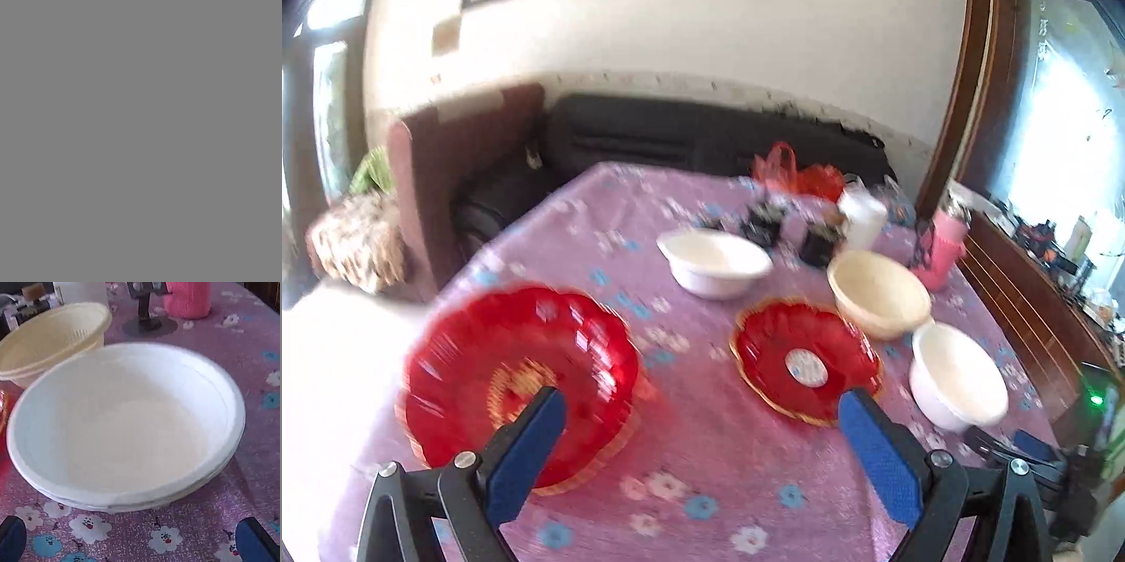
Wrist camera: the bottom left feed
[request] For the point at <216, 318> and the cream bowl @ <51, 344>, whose distance to the camera is larger?
[reply] the point at <216, 318>
[request] From the camera's point of view, is the large white bowl @ <126, 423> or the point at <10, 514> farther away?
[reply] the large white bowl @ <126, 423>
[request] So is the point at <78, 532> further from the camera than 69 millimeters, would you say?
[reply] yes
[request] Can you tell how far the point at <93, 368> is from the camera?
[reply] around 210 millimeters
[request] For this image, determine the depth of the point at <269, 548>.
[reply] around 75 millimeters
[request] what depth is the point at <242, 304> at
[reply] around 414 millimeters
[request] So how far is the point at <78, 532> from the cream bowl @ <51, 344>?
[reply] around 244 millimeters
